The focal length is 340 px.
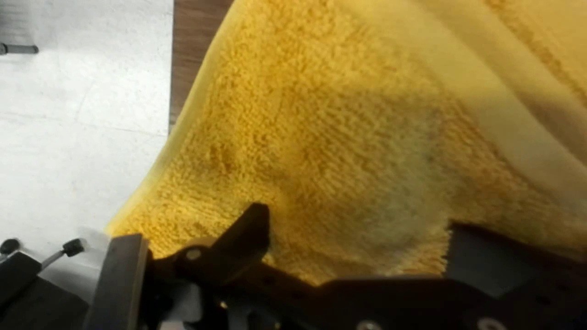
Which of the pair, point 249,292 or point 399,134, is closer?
point 249,292

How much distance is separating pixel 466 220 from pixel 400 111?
4.9 cm

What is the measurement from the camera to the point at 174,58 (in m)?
0.144

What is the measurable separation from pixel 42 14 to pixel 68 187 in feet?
1.789

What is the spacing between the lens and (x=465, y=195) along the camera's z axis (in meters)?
0.126

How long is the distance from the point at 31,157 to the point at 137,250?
135.1cm

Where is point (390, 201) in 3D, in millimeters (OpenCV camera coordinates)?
(38, 14, 129)

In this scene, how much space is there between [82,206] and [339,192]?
4.211ft

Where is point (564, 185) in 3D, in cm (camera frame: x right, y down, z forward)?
(9.3, 0.7, 11.6)

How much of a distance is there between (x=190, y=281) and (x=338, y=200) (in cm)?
6.3

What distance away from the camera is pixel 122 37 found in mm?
927

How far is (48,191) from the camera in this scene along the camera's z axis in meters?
1.183

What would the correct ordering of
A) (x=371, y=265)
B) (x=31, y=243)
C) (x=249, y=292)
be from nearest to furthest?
1. (x=249, y=292)
2. (x=371, y=265)
3. (x=31, y=243)

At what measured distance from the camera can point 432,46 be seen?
117 millimetres

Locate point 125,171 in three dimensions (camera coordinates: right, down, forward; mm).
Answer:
(-530, 21, 1068)

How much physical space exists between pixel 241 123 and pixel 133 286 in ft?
0.223

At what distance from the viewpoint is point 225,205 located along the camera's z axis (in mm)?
142

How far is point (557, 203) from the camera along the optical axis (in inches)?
4.63

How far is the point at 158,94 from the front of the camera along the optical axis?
95.0cm

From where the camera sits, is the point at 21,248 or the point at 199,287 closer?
the point at 199,287

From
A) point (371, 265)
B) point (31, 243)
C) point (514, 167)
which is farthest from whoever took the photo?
point (31, 243)

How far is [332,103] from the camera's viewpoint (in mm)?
124

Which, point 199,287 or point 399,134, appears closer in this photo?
point 199,287
